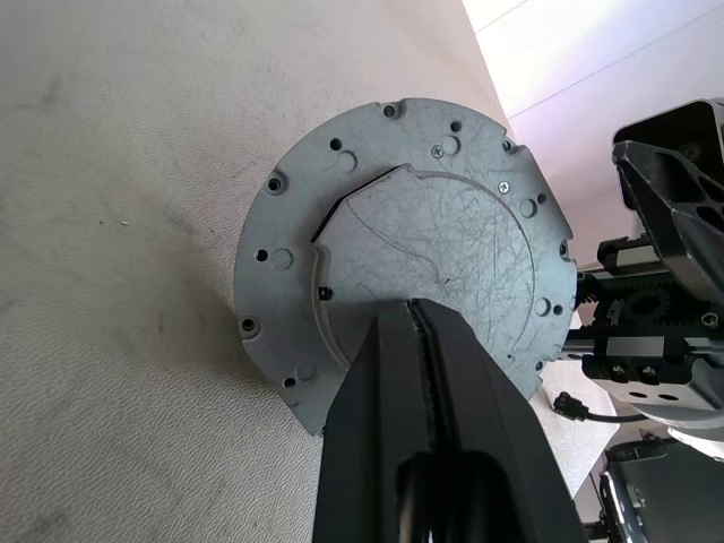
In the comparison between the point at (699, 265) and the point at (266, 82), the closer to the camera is the point at (699, 265).
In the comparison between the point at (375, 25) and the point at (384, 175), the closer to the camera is the point at (384, 175).
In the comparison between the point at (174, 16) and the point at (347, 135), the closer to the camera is the point at (347, 135).
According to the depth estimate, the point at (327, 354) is 10.5cm from the camera.
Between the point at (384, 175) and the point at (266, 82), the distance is 10.4cm.
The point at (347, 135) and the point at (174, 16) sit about 9.4cm from each other.
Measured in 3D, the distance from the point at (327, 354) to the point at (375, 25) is 28.4cm.
